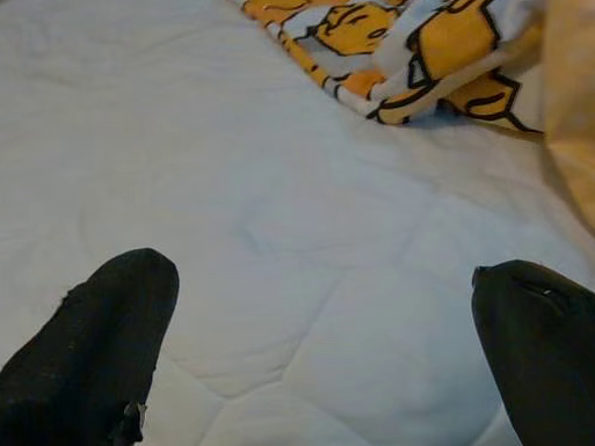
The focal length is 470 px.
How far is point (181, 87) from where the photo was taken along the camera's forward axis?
1.821ft

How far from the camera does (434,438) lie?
277mm

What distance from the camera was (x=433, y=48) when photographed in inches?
14.82

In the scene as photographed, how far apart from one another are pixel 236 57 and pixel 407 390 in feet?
1.510

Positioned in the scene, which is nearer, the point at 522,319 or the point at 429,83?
the point at 522,319

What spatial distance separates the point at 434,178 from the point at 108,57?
511 mm

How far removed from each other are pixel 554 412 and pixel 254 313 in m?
0.244

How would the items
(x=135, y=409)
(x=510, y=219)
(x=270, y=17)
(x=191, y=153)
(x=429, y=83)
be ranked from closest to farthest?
(x=135, y=409) < (x=510, y=219) < (x=429, y=83) < (x=191, y=153) < (x=270, y=17)

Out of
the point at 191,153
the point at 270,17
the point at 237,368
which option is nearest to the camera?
the point at 237,368

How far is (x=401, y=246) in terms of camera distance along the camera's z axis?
0.329m

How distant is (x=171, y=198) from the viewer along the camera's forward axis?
40.1 centimetres

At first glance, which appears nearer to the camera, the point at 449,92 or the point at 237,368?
the point at 237,368

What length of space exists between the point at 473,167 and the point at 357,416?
21.3cm

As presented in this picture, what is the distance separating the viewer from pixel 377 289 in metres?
0.309

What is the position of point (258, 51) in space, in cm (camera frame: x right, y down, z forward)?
(-4.9, -21.2, 59.3)

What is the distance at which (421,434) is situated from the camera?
275mm

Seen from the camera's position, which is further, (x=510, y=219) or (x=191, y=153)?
(x=191, y=153)

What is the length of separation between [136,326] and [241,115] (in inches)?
16.81

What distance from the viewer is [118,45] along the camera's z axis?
2.269 ft

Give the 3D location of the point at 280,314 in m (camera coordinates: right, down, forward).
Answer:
(-0.011, 0.059, 0.303)

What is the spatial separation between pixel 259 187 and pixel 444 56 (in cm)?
17.8

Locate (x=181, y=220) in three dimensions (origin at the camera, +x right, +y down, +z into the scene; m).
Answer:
(-0.093, -0.001, 0.378)

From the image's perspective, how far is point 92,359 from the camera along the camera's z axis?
0.208 feet
